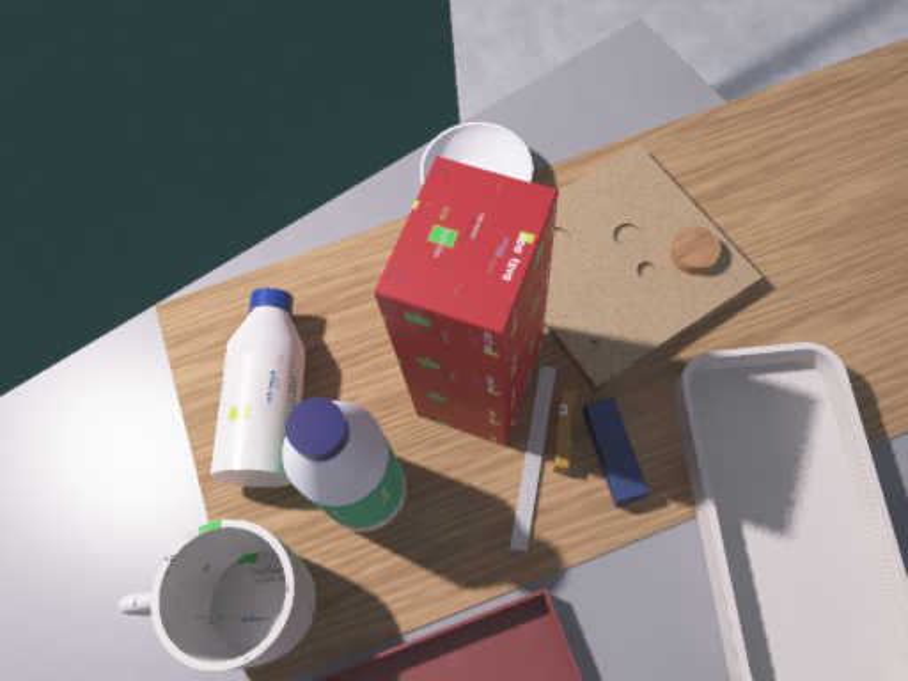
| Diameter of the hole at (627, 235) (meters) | 0.021 |
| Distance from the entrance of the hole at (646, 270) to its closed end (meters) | 0.005 |
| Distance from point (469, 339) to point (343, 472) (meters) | 0.101 |
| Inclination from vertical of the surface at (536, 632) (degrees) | 90 |
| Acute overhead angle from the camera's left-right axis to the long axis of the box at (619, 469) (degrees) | 75 |
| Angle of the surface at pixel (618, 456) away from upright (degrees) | 90 |
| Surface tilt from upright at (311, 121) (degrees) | 0 |
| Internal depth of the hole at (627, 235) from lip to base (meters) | 0.004 |
